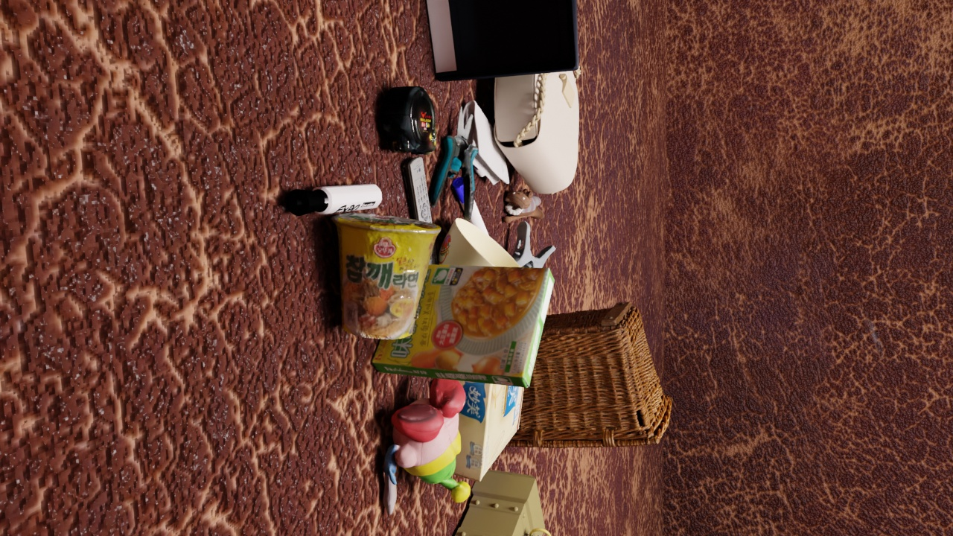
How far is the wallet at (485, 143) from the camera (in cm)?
93.8
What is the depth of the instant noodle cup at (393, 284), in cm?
64.4
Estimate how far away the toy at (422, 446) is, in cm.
75.2
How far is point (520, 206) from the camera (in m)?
1.06
